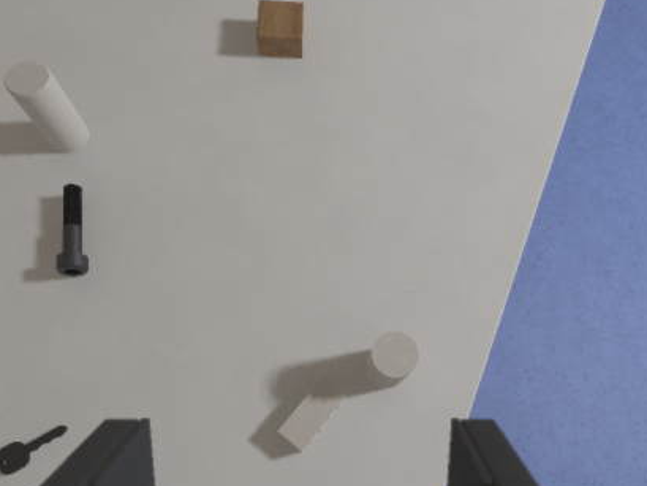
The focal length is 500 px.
1. What distance along the pointing axis separates the jaws from the cylinder @ (391, 360)?
Roughly 0.262 meters.
2. how far forward must the claw go to be level with the bolt
Roughly 0.344 meters.
3. left or right of the jaws: the cylinder @ (391, 360)
Right.
4. Lateral offset, tool tip to the bolt?
Left by 0.222 meters.
5. Work out where to send the fingers, relative to themselves, to reach the cylinder @ (46, 105).
Left by 0.238 meters, up by 0.128 meters and forward by 0.359 meters.
6. Is the gripper pointing at pixel (283, 257) tightly enough, meaning within 0.02 meters? Yes or no?
No.
